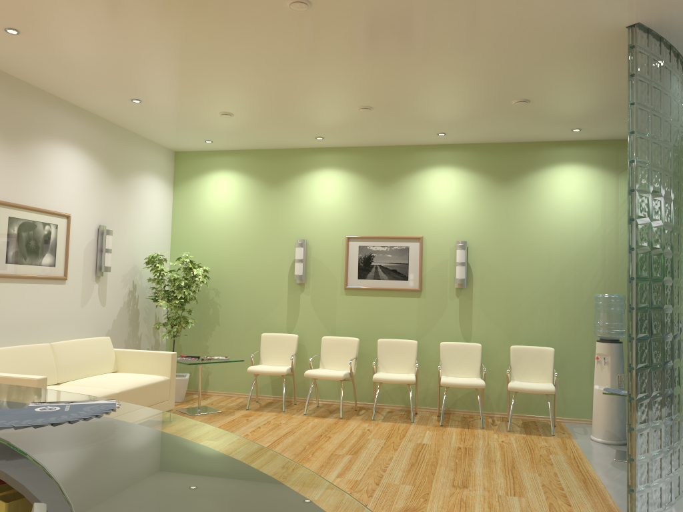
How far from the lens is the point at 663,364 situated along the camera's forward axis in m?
4.16

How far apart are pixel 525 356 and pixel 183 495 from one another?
6.48 meters

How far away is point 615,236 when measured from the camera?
6.94 m

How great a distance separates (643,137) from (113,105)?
509cm

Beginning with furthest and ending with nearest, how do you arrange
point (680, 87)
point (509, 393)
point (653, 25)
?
1. point (509, 393)
2. point (680, 87)
3. point (653, 25)

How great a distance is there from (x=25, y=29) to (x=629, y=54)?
4399mm

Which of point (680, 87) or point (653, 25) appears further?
point (680, 87)

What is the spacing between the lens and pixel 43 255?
5886 millimetres

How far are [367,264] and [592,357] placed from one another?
289 cm

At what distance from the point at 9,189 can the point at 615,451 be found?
6.23 meters

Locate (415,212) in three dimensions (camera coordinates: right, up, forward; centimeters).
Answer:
(94, 55, 751)

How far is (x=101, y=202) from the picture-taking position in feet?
22.2

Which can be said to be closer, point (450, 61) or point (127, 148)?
point (450, 61)

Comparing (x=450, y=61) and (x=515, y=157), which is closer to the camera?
(x=450, y=61)

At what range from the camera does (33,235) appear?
5753 mm

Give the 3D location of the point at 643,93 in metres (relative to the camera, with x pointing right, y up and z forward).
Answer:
(2.09, 1.12, 4.09)

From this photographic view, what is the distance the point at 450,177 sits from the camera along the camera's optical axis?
7432mm

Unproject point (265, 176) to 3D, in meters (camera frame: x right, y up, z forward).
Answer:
(-1.03, 1.08, 8.01)

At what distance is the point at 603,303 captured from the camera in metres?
6.06

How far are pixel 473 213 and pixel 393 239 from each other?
1.05 m

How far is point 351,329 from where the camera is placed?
760 cm

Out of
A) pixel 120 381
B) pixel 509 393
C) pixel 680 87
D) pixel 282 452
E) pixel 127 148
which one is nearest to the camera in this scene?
pixel 680 87

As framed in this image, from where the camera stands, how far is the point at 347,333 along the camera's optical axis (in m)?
7.61
